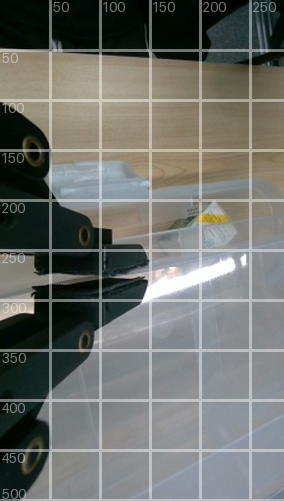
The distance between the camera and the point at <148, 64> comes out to twenty-eight centimetres.
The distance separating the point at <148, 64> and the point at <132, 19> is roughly fifteen centimetres.
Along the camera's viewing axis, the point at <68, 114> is twenty-five centimetres out.
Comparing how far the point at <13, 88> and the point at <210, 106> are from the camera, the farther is the point at <210, 106>.
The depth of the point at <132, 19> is thirty-seven centimetres.
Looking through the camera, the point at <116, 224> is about twenty-seven centimetres away.
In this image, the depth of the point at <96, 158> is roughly twenty-six centimetres.
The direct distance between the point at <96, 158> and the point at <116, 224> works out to seven centimetres.
